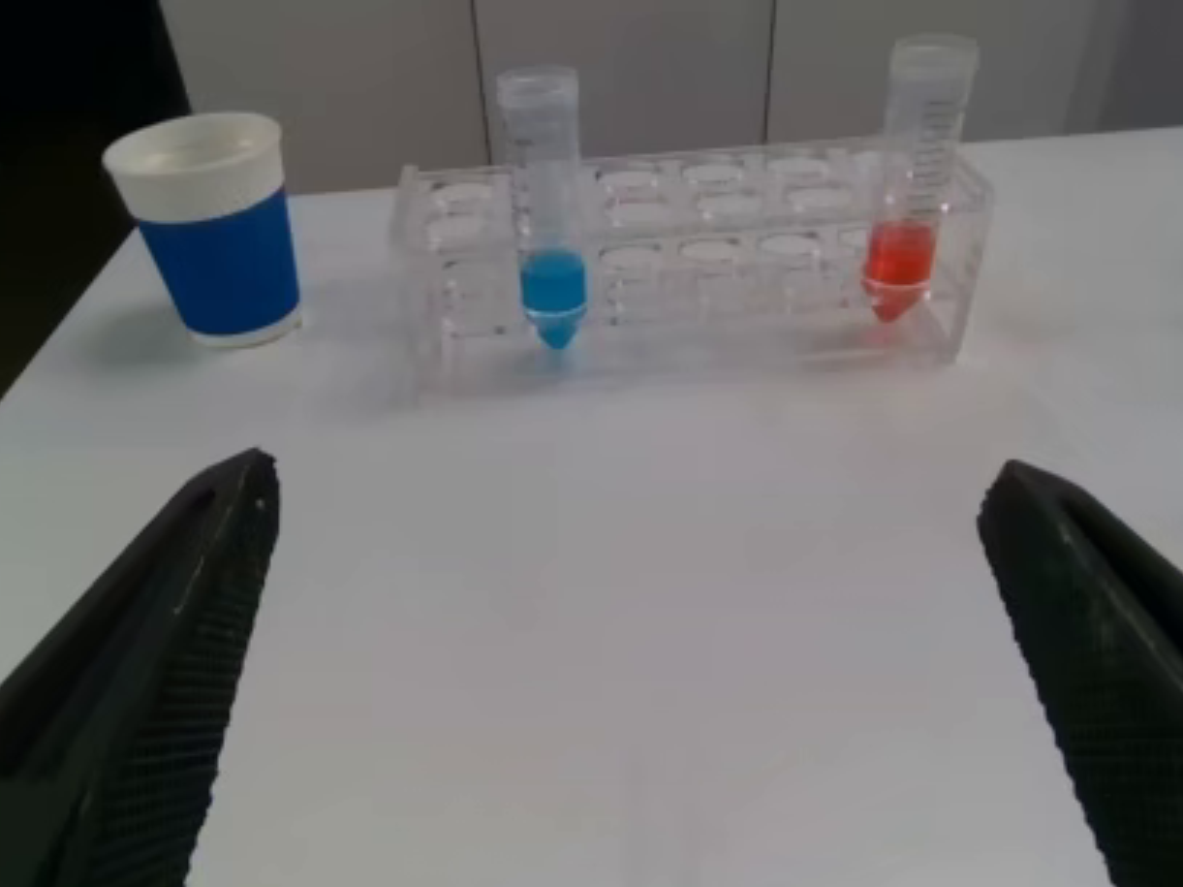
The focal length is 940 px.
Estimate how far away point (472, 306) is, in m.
0.406
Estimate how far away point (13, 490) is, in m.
0.387
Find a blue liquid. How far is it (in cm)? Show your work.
Position in the image: (553, 289)
Endpoints: (553, 251), (553, 347)
Apparent span = 347 - 251 = 96 px
True span ~ 4.0 cm
Depth = focal length * true span / apparent span = 940 * 4.0 / 96 = 39.2 cm
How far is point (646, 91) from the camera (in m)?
1.301
